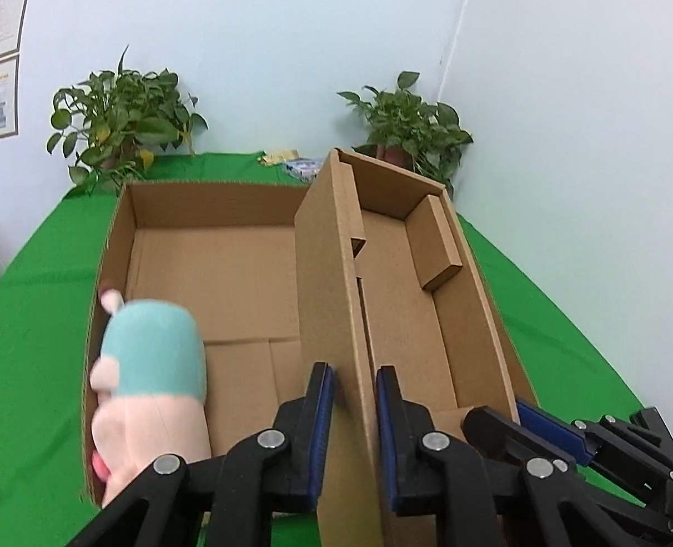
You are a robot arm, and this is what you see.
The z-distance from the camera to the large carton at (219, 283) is 39 cm.
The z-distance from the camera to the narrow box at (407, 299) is 19 cm.
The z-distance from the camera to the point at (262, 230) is 45 cm.
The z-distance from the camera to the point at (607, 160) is 54 cm.
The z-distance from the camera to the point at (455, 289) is 18 cm.
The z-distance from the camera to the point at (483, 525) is 5 cm.
